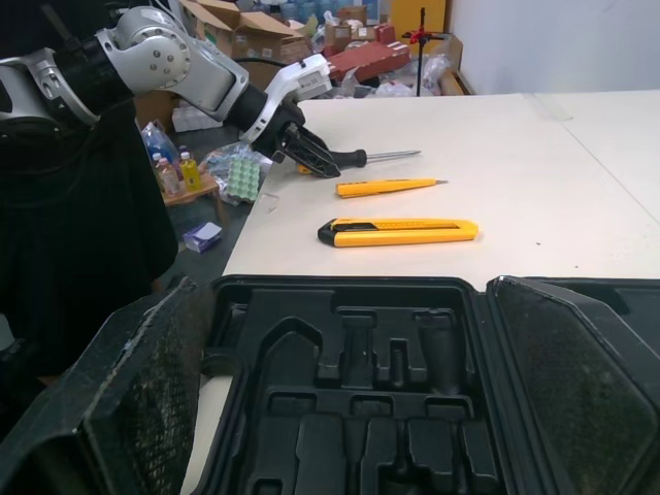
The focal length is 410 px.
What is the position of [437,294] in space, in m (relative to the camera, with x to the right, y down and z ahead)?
(0.072, 0.030, 0.273)

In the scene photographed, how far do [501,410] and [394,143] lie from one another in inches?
15.09

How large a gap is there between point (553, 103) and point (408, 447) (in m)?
0.599

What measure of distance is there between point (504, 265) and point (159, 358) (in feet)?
0.966

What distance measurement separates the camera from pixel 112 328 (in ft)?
0.225

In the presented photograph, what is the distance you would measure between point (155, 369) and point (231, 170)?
1.621 m

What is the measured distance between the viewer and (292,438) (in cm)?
20.8

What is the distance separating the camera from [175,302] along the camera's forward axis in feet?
0.251

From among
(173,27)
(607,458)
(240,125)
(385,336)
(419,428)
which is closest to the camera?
(607,458)

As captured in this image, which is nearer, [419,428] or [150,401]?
[150,401]

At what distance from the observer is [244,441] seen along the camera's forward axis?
0.210 m

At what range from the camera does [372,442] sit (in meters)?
0.204

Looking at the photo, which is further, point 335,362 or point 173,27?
point 173,27

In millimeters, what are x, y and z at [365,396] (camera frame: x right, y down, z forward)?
(19, 82, 227)

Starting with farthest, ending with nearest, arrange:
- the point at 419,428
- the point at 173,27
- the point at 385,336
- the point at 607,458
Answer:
1. the point at 173,27
2. the point at 385,336
3. the point at 419,428
4. the point at 607,458

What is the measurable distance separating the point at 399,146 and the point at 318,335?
32.4 centimetres

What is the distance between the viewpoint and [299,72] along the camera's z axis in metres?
0.435

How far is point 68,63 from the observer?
323 mm

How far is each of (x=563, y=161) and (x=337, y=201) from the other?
26.4 centimetres

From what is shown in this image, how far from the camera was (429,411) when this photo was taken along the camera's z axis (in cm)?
22.0

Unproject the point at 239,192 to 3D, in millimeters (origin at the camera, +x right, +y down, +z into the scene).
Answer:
(-365, -231, 1599)

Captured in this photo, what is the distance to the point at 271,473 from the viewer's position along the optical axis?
7.65 inches

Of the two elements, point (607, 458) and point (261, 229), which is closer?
point (607, 458)
